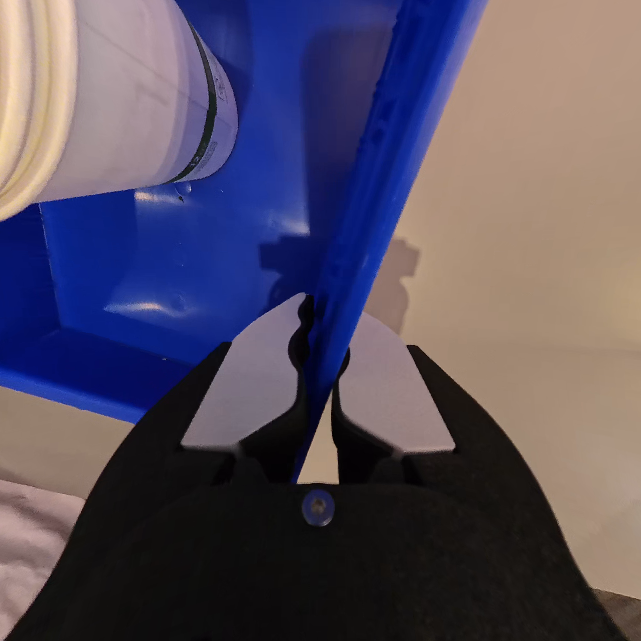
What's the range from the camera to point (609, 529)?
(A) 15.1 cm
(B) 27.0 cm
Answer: (B) 27.0 cm
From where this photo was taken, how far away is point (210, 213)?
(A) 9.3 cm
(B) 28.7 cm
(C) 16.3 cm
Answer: (C) 16.3 cm
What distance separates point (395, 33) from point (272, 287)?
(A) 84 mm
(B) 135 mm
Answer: (B) 135 mm
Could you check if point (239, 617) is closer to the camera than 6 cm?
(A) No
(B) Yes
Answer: (B) Yes
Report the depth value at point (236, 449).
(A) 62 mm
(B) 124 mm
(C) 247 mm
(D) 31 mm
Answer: (A) 62 mm
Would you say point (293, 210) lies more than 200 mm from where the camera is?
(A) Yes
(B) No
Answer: (B) No
